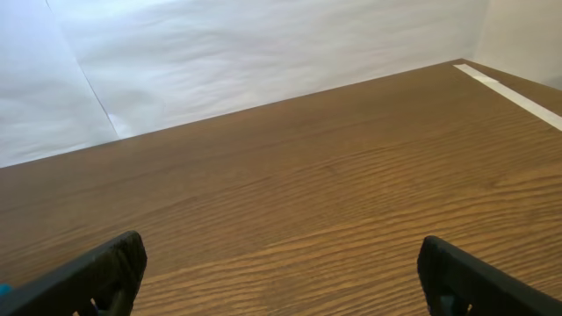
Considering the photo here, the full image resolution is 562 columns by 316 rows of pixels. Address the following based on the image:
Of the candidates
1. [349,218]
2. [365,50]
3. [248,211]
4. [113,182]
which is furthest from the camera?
[365,50]

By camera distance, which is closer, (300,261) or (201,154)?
(300,261)

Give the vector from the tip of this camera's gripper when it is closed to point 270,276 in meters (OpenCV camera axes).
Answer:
(-0.012, 0.084, 0.184)

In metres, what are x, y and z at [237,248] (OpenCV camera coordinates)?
(-0.048, 0.097, 0.317)

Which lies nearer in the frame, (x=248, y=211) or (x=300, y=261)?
(x=300, y=261)

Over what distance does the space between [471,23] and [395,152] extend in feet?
1.428

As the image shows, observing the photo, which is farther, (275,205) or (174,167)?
(174,167)

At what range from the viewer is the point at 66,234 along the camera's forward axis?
1.252 ft

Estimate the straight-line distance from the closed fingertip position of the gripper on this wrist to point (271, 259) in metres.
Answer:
0.213

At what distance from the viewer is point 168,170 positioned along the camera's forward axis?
1.539ft

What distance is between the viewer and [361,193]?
35.4 cm

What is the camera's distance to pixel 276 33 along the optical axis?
21.64 inches

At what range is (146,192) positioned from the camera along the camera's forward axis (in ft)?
1.409

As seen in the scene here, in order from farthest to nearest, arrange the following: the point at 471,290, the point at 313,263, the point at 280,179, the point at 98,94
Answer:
the point at 98,94 → the point at 280,179 → the point at 313,263 → the point at 471,290

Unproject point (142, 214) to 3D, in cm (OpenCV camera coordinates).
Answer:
(-18.9, 7.3, 38.9)

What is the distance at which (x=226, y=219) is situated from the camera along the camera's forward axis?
0.356m

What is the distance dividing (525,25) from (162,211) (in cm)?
85.2

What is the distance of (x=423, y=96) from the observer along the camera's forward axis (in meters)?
0.529

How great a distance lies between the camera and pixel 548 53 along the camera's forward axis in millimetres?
702

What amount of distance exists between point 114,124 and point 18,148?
0.638 feet

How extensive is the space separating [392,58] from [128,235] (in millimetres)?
657

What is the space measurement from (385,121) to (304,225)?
0.257m

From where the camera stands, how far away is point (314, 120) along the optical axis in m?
0.526

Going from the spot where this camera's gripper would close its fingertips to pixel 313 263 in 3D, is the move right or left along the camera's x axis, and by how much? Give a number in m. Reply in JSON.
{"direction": "right", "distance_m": 0.032}

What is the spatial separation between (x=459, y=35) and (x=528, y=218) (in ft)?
1.640

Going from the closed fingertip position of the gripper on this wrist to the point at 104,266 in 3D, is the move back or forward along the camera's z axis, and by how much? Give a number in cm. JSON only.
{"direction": "back", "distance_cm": 2.1}

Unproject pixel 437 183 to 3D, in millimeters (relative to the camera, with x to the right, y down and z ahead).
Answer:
(191, 27, 348)
